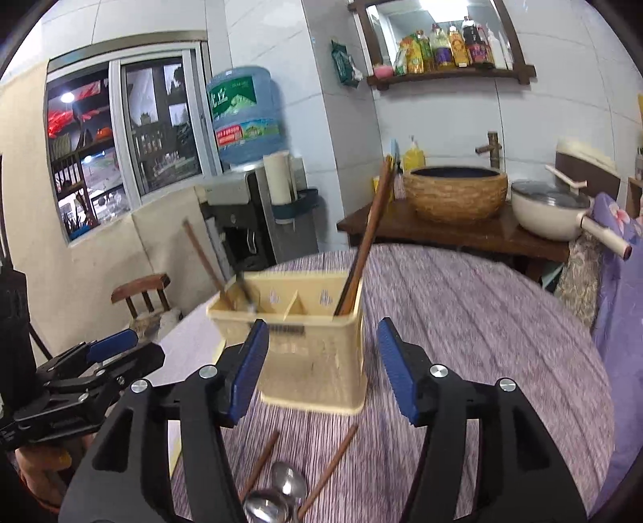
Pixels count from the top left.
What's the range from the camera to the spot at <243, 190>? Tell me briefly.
The camera is 77.0 centimetres from the spot at <243, 190>.
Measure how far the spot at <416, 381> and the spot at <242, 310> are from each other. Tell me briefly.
I'd say 22.3 centimetres.
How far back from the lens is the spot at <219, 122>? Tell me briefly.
I'd say 75.1 centimetres.
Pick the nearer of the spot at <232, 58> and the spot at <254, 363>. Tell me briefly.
That's the spot at <254, 363>.
